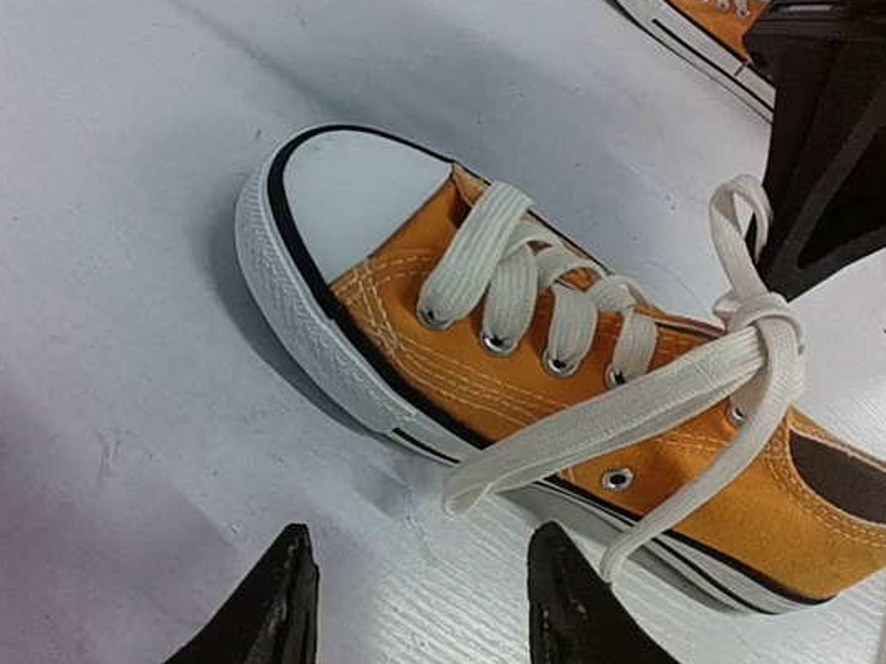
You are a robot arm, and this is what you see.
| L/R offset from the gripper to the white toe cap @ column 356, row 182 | 0.8 inches left |
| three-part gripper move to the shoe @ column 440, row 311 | 0.1 inches right, 0.8 inches up, 2.0 inches forward |
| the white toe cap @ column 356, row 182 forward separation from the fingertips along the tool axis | 3.2 inches |
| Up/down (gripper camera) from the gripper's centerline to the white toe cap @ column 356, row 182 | Up |
